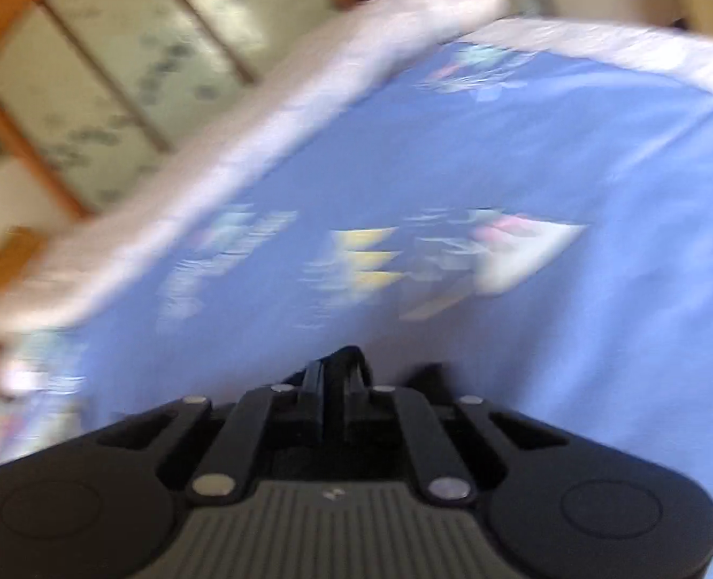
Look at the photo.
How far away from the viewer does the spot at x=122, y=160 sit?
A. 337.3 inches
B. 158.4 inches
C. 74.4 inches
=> C.
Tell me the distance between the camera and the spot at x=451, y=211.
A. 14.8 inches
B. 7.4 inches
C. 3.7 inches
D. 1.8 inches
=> A.
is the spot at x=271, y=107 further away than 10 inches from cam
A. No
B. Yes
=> B.
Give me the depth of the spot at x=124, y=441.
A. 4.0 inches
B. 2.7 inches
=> B.
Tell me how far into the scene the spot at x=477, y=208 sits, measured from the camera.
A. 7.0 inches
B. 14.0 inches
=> B.
